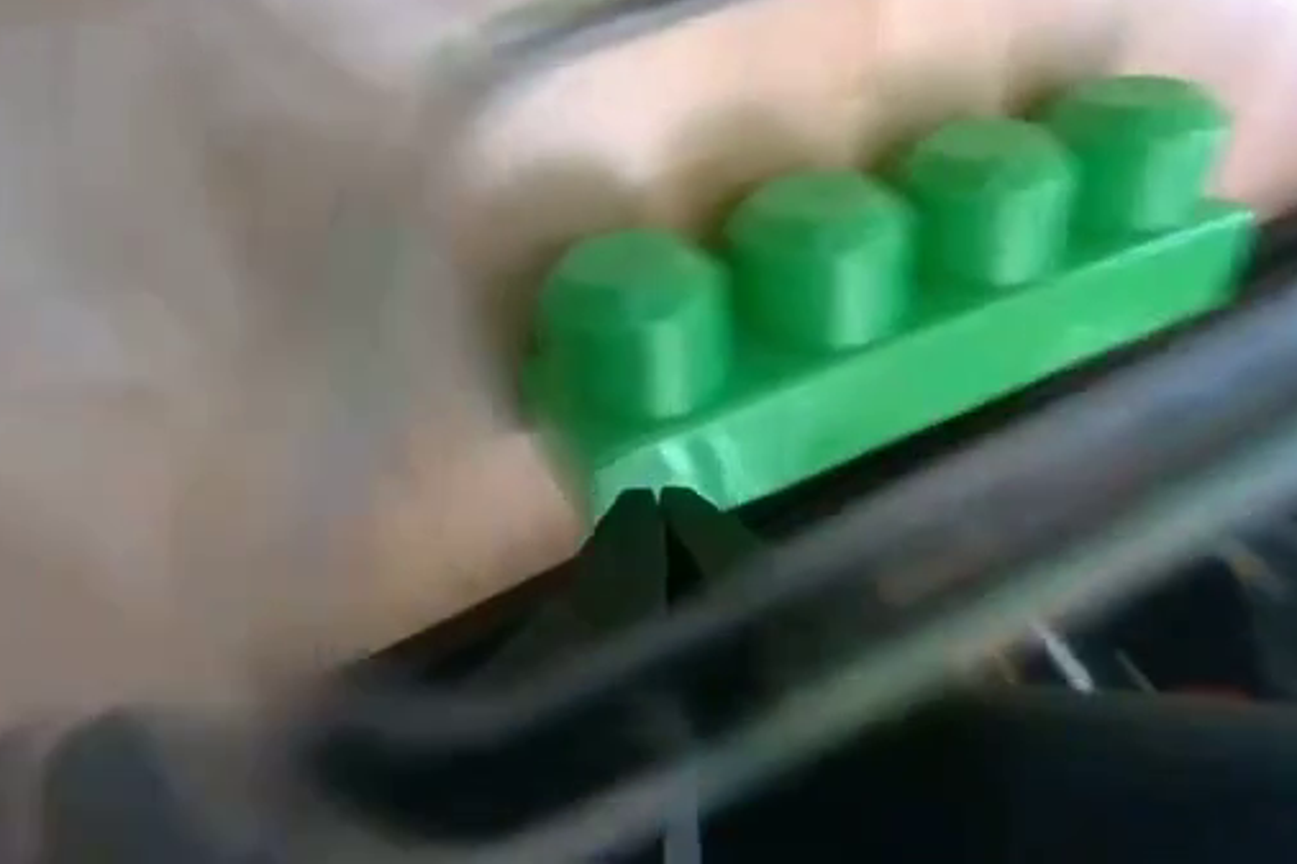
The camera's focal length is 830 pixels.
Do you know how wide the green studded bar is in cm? about 4.5 centimetres
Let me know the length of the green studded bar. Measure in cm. about 12.5 centimetres
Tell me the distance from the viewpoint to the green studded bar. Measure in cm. about 12.7 centimetres
